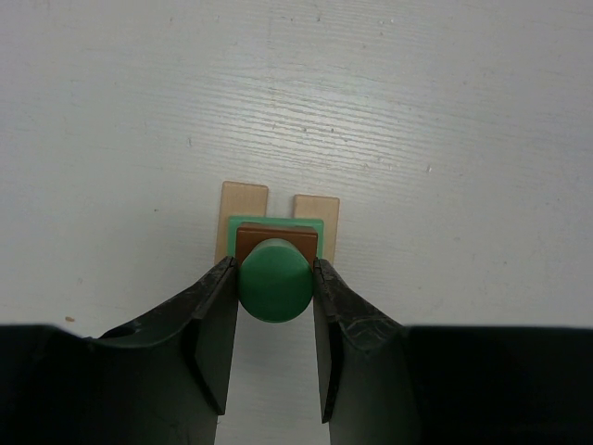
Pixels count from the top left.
### Is the pointing axis of your fingers within 4 centimeters of the wooden block at pixel (242, 198)? (Y/N)
N

### What's the forward offset of the wooden block at pixel (242, 198) from the fingertips along the tool axis?
That'd be 8.4 centimeters.

### How far must the fingertips go to be at the round green block at pixel (274, 273)?
1.1 centimeters.

